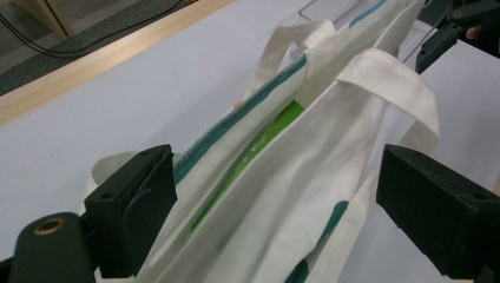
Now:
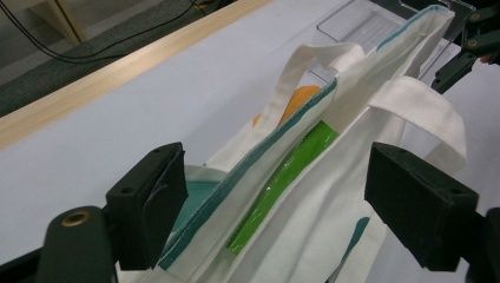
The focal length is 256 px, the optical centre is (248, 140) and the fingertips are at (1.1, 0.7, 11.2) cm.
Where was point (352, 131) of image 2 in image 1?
[320, 107]
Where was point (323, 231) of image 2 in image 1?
[298, 214]
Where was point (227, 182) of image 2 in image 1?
[186, 159]
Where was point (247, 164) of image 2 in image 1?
[209, 142]
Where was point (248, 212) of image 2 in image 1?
[213, 193]
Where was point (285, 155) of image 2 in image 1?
[255, 134]
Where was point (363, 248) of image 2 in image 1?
[343, 232]
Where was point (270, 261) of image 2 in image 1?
[236, 242]
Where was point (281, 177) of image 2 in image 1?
[249, 156]
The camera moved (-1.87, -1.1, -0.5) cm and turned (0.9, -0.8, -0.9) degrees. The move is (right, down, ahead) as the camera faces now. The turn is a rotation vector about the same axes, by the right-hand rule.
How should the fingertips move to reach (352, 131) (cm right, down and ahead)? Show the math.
Match in image 1: (320, 107)
Lens distortion: small
Corrected for the turn = (320, 107) rotated by (-0.9, 0.8, 0.9) degrees = (324, 112)
Disparity in x = 324 - 352 = -28 px
Pixels from centre = 324 - 248 = 76 px
Depth = (focal length * move right - pixels from centre * move ahead) / disparity = (256 * (-1.87) - 76 * (-0.5)) / (-28) = (-478.72 - (-38)) / (-28) = -440.72 / (-28) = 15.7 cm
Right of the camera = (x - centre x) * depth / focal length = (352 - 248) * 15.7 / 256 = 6.4 cm
Down from the camera = (y - centre y) * depth / focal length = (131 - 140) * 15.7 / 256 = -0.6 cm
From the fingertips = (right, down, depth) - fingertips = (6.4, -0.6, 15.7) - (1.1, 0.7, 11.2) = (5.3, -1.3, 4.5) cm
Between the fingers? no
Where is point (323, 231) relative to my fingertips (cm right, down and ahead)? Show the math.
Match in image 1: (298, 214)
Lens distortion: small
Corrected for the turn = (298, 214) rotated by (-0.9, 0.8, 0.9) degrees = (301, 219)
Disparity in x = 301 - 323 = -22 px
Pixels from centre = 301 - 248 = 53 px
Depth = (focal length * move right - pixels from centre * move ahead) / disparity = (256 * (-1.87) - 53 * (-0.5)) / (-22) = (-478.72 - (-26.5)) / (-22) = -452.22 / (-22) = 20.6 cm
Right of the camera = (x - centre x) * depth / focal length = (323 - 248) * 20.6 / 256 = 6.0 cm
Down from the camera = (y - centre y) * depth / focal length = (231 - 140) * 20.6 / 256 = 7.3 cm
From the fingertips = (right, down, depth) - fingertips = (6.0, 7.3, 20.6) - (1.1, 0.7, 11.2) = (4.9, 6.6, 9.4) cm
Between the fingers? no
